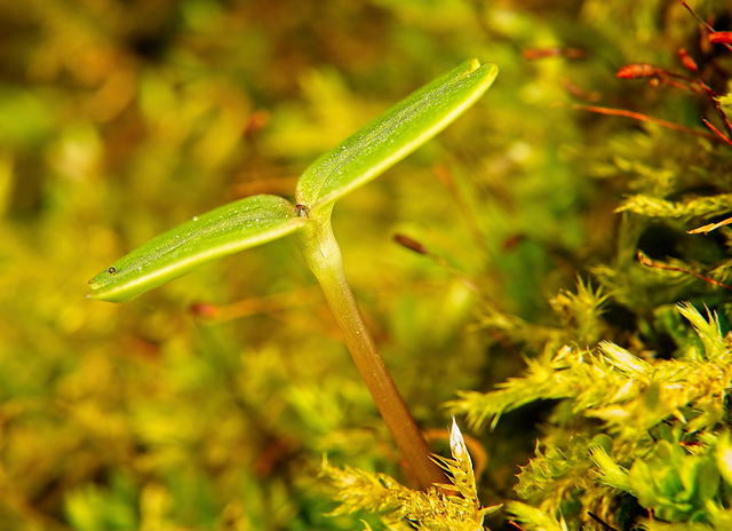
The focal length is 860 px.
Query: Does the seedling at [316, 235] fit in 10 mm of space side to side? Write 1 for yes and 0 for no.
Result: 0
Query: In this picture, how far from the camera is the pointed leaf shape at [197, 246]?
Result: 37 mm.
